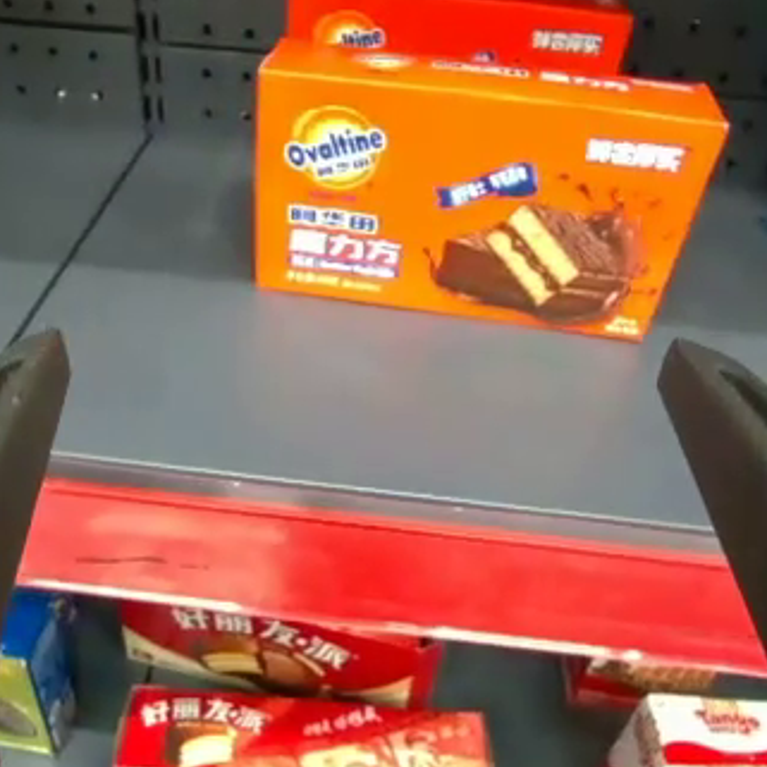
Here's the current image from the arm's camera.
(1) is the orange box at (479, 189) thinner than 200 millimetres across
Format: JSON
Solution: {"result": true}
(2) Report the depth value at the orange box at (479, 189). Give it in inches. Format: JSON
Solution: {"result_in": 10.9}
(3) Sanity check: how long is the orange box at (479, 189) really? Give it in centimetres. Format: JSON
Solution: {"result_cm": 15.5}
